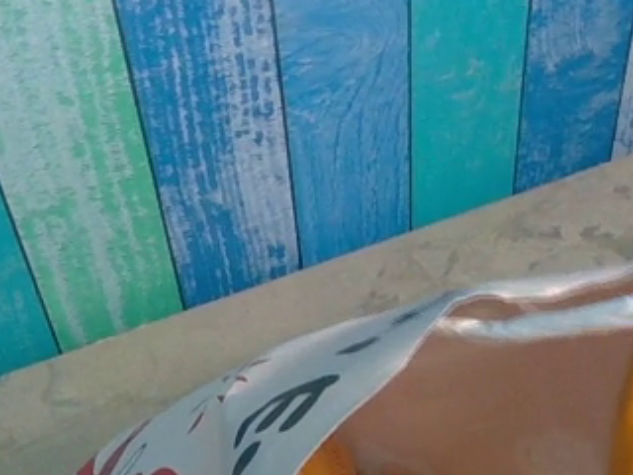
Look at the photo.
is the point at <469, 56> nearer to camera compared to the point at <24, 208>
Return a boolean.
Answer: false
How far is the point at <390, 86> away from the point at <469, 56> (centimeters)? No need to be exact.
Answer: 6 centimeters
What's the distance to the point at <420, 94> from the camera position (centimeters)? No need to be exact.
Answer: 57 centimeters
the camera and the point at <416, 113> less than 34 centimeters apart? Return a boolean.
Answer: false
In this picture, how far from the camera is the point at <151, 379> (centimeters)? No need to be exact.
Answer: 49 centimeters
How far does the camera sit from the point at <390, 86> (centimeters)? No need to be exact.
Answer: 55 centimeters
